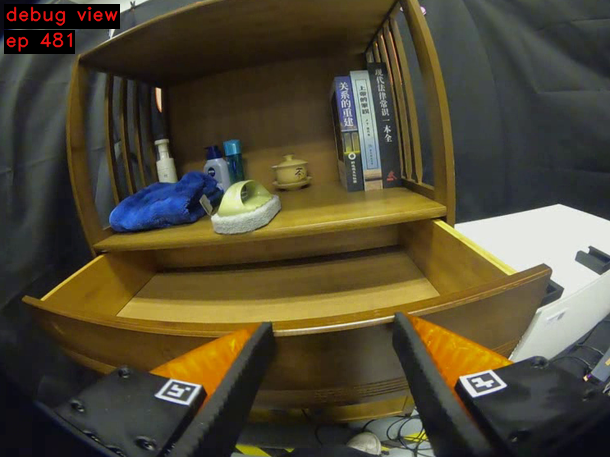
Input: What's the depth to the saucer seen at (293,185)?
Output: about 60.0 cm
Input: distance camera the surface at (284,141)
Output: about 65.3 cm
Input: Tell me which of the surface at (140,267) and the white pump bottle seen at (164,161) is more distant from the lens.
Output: the white pump bottle seen at (164,161)
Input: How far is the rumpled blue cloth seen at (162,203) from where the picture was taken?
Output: about 39.9 cm
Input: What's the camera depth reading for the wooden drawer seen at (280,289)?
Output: about 41.8 cm
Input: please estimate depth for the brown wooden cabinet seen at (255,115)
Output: about 63.0 cm
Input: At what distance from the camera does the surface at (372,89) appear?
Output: about 42.3 cm
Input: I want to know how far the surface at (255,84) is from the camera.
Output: about 60.0 cm
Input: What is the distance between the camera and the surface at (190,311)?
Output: about 37.8 cm
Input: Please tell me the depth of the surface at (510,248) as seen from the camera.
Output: about 43.5 cm
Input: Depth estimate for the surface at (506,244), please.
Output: about 45.4 cm
